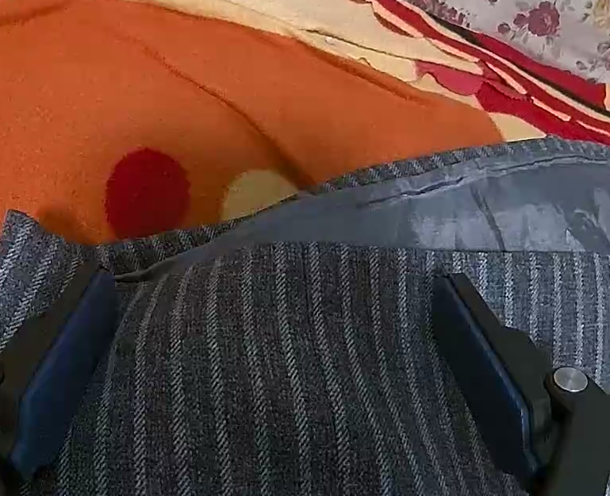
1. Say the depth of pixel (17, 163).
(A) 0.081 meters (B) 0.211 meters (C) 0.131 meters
C
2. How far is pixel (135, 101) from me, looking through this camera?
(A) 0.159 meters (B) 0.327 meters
A
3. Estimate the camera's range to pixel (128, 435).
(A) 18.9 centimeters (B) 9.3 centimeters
B
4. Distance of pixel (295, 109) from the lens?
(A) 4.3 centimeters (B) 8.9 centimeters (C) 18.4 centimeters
C
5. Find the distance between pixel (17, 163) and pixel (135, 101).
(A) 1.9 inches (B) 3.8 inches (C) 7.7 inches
A
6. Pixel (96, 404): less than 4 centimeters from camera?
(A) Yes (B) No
B
